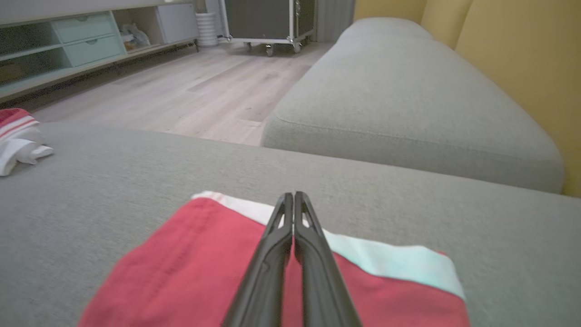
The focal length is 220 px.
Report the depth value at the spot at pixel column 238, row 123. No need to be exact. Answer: Approximately 116cm
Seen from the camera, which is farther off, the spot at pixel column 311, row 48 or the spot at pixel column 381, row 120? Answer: The spot at pixel column 311, row 48
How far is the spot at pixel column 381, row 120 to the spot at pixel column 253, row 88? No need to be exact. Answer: Approximately 134cm
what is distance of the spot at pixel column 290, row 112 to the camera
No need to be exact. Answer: Approximately 45cm
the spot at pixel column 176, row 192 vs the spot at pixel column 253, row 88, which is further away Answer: The spot at pixel column 253, row 88
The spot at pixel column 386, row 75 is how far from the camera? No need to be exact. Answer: Approximately 54cm
